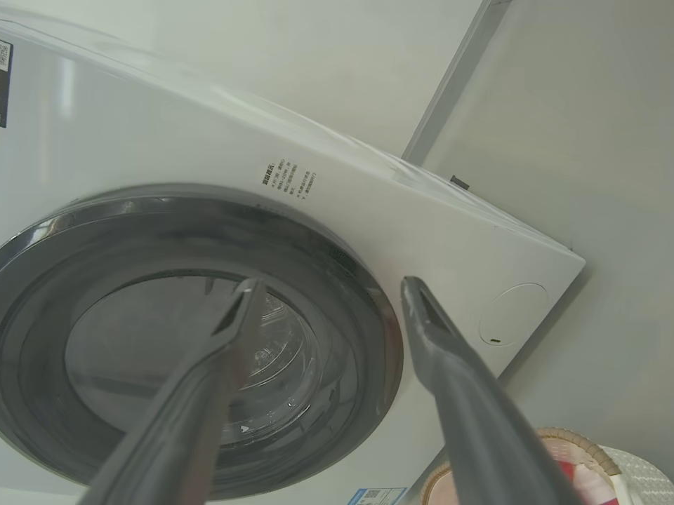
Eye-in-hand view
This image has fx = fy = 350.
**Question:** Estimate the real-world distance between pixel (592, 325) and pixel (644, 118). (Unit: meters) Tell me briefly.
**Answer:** The distance separating pixel (592, 325) and pixel (644, 118) is roughly 0.316 m.

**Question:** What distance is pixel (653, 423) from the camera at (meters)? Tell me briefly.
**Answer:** The picture puts pixel (653, 423) at a depth of 0.369 m.

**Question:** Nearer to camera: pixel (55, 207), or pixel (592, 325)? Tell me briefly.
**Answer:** Depth-wise, of pixel (55, 207) and pixel (592, 325), the nearer is pixel (55, 207).

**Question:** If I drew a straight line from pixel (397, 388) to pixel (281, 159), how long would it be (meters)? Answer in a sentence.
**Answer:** A string stretched from pixel (397, 388) to pixel (281, 159) would measure 0.344 m.

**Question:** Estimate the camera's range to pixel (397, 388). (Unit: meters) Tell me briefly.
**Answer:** Pixel (397, 388) lies at roughly 0.475 m from the camera.

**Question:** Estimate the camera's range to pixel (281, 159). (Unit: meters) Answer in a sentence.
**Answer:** Relative to the camera, pixel (281, 159) sits at a depth of 0.355 m.

